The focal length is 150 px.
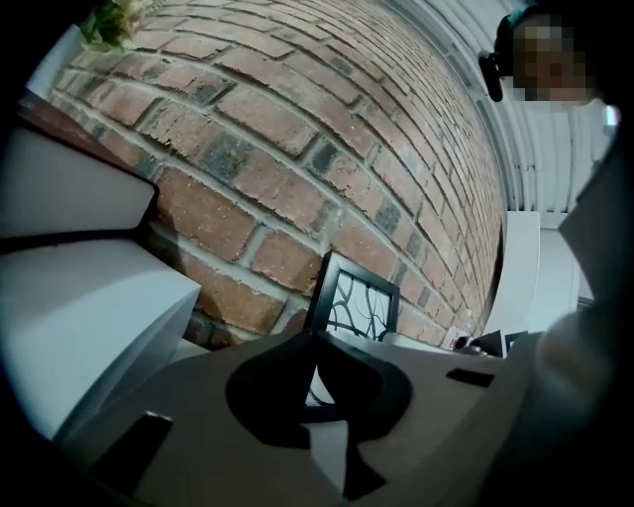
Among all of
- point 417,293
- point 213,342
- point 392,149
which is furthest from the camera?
point 417,293

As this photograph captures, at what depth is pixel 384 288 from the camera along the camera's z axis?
165 mm

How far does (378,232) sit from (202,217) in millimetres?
196

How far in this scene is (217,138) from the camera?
10.5 cm

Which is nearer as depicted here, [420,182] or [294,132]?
[294,132]

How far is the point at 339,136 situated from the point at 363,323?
0.214 metres

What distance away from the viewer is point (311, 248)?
0.153 meters

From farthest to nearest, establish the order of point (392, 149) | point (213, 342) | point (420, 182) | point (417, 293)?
point (417, 293) → point (420, 182) → point (392, 149) → point (213, 342)

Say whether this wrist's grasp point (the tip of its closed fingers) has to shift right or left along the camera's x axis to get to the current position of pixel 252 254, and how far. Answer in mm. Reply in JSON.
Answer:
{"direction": "left", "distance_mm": 69}

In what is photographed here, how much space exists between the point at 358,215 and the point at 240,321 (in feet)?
0.570

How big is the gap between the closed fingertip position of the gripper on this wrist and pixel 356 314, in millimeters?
47

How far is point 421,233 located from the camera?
22.4 cm

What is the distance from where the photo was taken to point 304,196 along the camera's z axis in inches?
5.69

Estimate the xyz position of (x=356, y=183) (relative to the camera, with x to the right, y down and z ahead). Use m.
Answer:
(0.046, -0.082, 0.165)

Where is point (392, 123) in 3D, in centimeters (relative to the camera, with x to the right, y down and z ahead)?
(12.0, -20.7, 17.9)

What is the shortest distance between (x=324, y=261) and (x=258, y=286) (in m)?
0.070

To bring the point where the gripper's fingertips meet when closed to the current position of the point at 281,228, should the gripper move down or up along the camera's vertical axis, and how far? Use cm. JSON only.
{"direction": "up", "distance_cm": 7.7}

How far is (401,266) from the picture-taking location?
0.696 ft

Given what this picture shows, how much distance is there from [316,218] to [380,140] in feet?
0.508

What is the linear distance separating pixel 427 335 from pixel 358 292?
0.313 meters

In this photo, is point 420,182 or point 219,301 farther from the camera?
point 420,182

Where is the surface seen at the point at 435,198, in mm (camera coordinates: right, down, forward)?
(226, -104, 235)

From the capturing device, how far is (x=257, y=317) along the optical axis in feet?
0.457

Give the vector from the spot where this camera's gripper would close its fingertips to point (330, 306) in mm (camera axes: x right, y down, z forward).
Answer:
(4, -4, 21)

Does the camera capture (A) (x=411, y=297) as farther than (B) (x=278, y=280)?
Yes

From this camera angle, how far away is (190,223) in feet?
0.354

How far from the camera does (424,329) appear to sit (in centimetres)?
27.8
